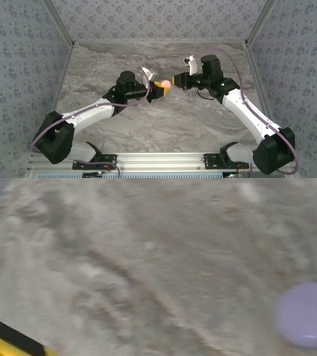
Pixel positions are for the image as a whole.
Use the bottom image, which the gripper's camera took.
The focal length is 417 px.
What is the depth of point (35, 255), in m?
0.570
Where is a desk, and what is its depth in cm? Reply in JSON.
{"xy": [198, 199], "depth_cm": 43.3}
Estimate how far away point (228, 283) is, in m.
0.373
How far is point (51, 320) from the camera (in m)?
0.497
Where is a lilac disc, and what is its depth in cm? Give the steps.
Pixel: (312, 312)
Opposite edges: (312, 281), (312, 347)
Size in the image = 347 - 281 = 66 px
Physical size ≈ 4.9 cm
Depth = focal length · physical size / size in the image = 417 · 4.9 / 66 = 31.0 cm
